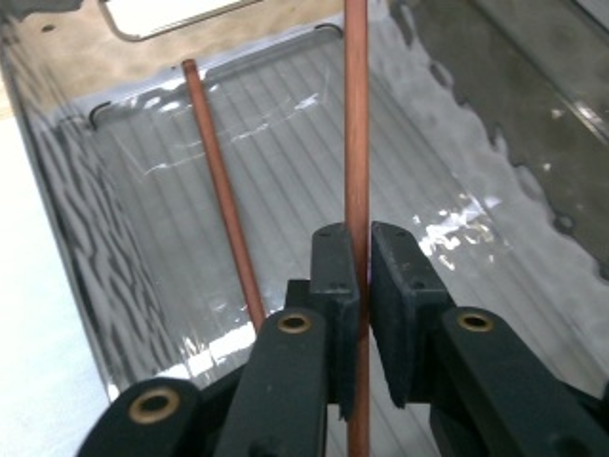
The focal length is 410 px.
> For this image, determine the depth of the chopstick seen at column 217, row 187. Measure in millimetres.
194 mm.
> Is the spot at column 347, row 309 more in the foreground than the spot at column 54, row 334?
Yes.
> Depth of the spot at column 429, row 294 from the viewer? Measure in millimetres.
72 mm.
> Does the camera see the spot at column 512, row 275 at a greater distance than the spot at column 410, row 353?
Yes.
